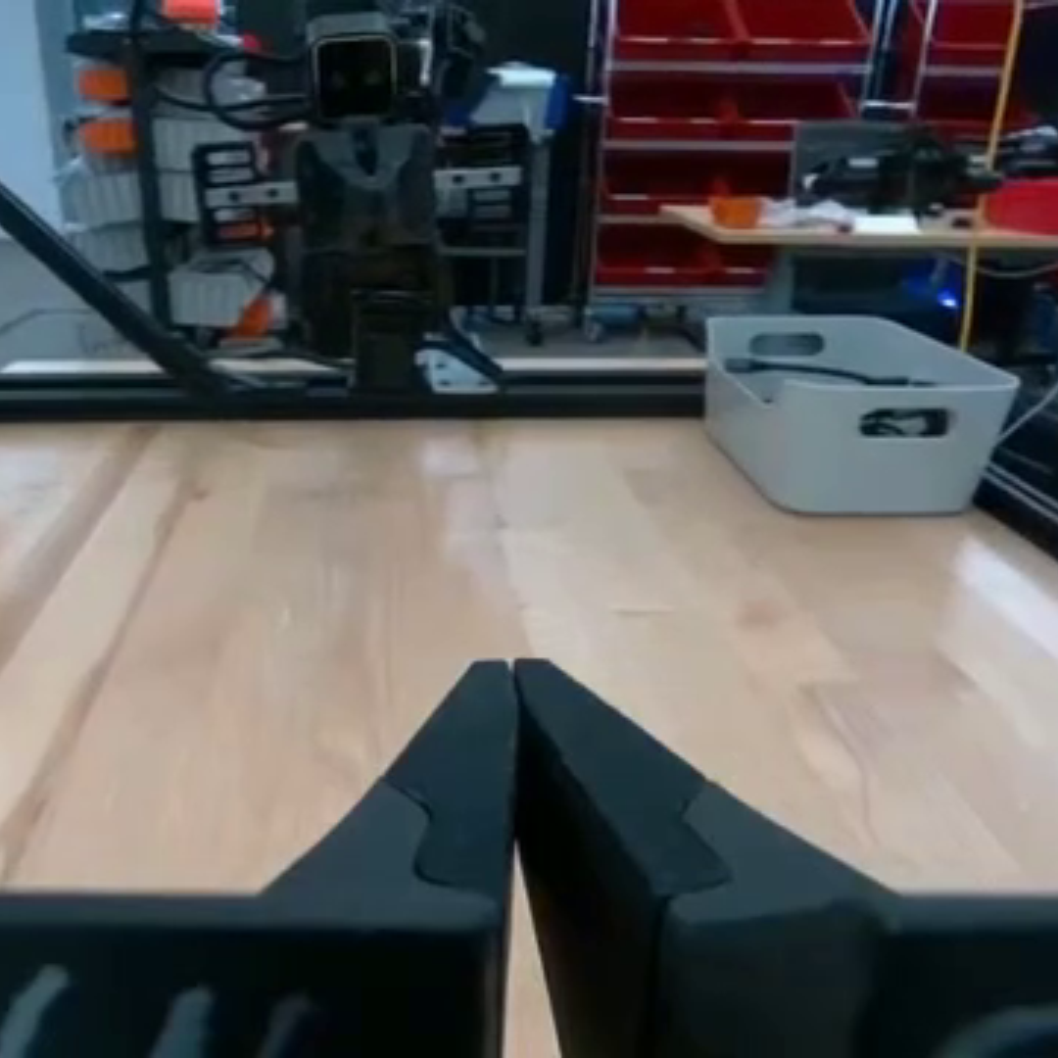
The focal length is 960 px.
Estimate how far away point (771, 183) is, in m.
4.22
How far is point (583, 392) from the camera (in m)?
0.74
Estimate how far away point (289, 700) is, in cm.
39.0
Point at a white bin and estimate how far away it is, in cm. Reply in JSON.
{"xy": [815, 430], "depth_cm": 54.6}
